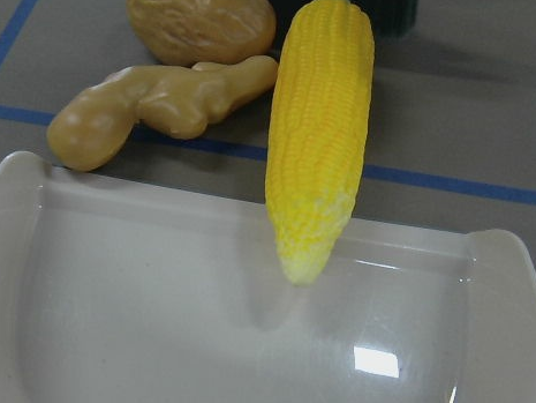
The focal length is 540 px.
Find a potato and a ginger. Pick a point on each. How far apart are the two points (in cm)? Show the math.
Potato: pixel (188, 27), depth ≈ 30.4 cm
Ginger: pixel (178, 99), depth ≈ 27.8 cm
Offset across the image ≈ 5.0 cm
Depth offset = 30.4 - 27.8 = 2.6 cm
Straight-line distance = √(offset across the image² + depth offset²) = √(5.0² + 2.6²) = 5.6 cm
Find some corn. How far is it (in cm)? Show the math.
Pixel: (318, 127)
Edges: (270, 132), (364, 142)
Span in pixels = √((364 - 270)² + (142 - 132)²) = 95 px
True span ≈ 4.4 cm
Distance = focal length · true span / span in pixels = 540 · 4.4 / 95 = 25.0 cm
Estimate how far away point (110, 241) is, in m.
0.26
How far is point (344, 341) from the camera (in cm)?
23.6
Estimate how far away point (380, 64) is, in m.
0.34
